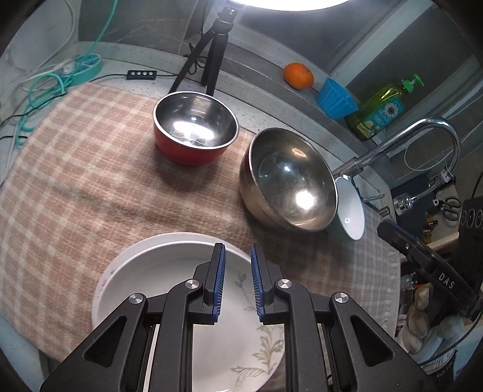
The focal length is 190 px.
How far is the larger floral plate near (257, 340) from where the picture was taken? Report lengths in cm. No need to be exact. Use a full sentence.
In camera coordinates, the larger floral plate near (257, 340) has a depth of 16 centimeters.
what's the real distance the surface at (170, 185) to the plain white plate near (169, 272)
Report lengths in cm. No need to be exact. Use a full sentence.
The segment joining the surface at (170, 185) and the plain white plate near (169, 272) has a length of 11 centimeters.
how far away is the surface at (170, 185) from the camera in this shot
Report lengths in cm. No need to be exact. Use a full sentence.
Along the camera's viewing axis, the surface at (170, 185) is 22 centimeters out.
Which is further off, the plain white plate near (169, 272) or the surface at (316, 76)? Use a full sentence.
Of the plain white plate near (169, 272) and the surface at (316, 76), the one with the larger depth is the surface at (316, 76).
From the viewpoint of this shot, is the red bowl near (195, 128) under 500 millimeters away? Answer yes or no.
yes
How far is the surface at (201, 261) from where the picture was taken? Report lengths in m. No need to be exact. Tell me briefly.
The surface at (201, 261) sits 0.16 meters from the camera.
